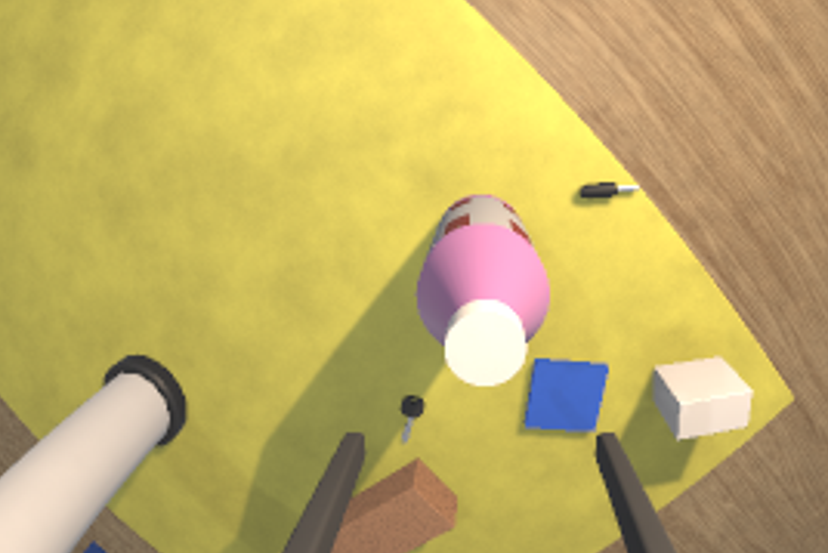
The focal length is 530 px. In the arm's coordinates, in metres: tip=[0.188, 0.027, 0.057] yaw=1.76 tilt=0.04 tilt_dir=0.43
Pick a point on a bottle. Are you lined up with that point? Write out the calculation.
Bottle: pixel (483, 273)
Going straight down, the gripper lands at: (479, 362)
Offset right in the picture: about 0.003 m
Offset up in the picture: about 0.024 m
Picture right, in the arm's axes = (cos(yaw), sin(yaw)) = (cos(1.76), sin(1.76)) = (-0.188, 0.982)
Picture up, in the arm's axes = (-sin(yaw), cos(yaw)) = (-0.982, -0.188)
Move = offset right * picture right + offset up * picture up = 0.003 * (-0.188, 0.982) + 0.024 * (-0.982, -0.188) = (-0.024, -0.002) m
Target = tip + move = (0.188, 0.027) + (-0.024, -0.002) = (0.164, 0.025) m
Length of the move = sqrt((-0.024)^2 + (-0.002)^2) = 0.024 m
Lined up (within 0.02 m)? 0.024 >= 0.02, so no
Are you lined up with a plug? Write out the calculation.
Plug: pixel (604, 189)
Going straight down, the gripper lands at: (479, 362)
Offset right in the picture: about 0.091 m
Offset up in the picture: about 0.043 m
Picture right, in the arm's axes = (cos(yaw), sin(yaw)) = (cos(1.76), sin(1.76)) = (-0.188, 0.982)
Picture up, in the arm's axes = (-sin(yaw), cos(yaw)) = (-0.982, -0.188)
Move = offset right * picture right + offset up * picture up = 0.091 * (-0.188, 0.982) + 0.043 * (-0.982, -0.188) = (-0.059, 0.081) m
Target = tip + move = (0.188, 0.027) + (-0.059, 0.081) = (0.129, 0.108) m
Length of the move = sqrt((-0.059)^2 + 0.081^2) = 0.100 m
Lined up (within 0.02 m)? 0.100 >= 0.02, so no
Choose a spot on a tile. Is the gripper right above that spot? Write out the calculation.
Tile: pixel (566, 393)
Going straight down, the gripper lands at: (479, 362)
Offset right in the picture: about 0.073 m
Offset up in the picture: about -0.120 m
Picture right, in the arm's axes = (cos(yaw), sin(yaw)) = (cos(1.76), sin(1.76)) = (-0.188, 0.982)
Picture up, in the arm's axes = (-sin(yaw), cos(yaw)) = (-0.982, -0.188)
Move = offset right * picture right + offset up * picture up = 0.073 * (-0.188, 0.982) + (-0.120) * (-0.982, -0.188) = (0.104, 0.094) m
Target = tip + move = (0.188, 0.027) + (0.104, 0.094) = (0.292, 0.121) m
Length of the move = sqrt(0.104^2 + 0.094^2) = 0.140 m
Lined up (within 0.02 m)? 0.140 >= 0.02, so no
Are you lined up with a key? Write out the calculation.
Key: pixel (412, 412)
Going straight down, the gripper lands at: (479, 362)
Offset right in the picture: about -0.052 m
Offset up in the picture: about -0.141 m
Picture right, in the arm's axes = (cos(yaw), sin(yaw)) = (cos(1.76), sin(1.76)) = (-0.188, 0.982)
Picture up, in the arm's axes = (-sin(yaw), cos(yaw)) = (-0.982, -0.188)
Move = offset right * picture right + offset up * picture up = -0.052 * (-0.188, 0.982) + (-0.141) * (-0.982, -0.188) = (0.148, -0.025) m
Target = tip + move = (0.188, 0.027) + (0.148, -0.025) = (0.336, 0.002) m
Length of the move = sqrt(0.148^2 + (-0.025)^2) = 0.150 m
Lined up (within 0.02 m)? 0.150 >= 0.02, so no
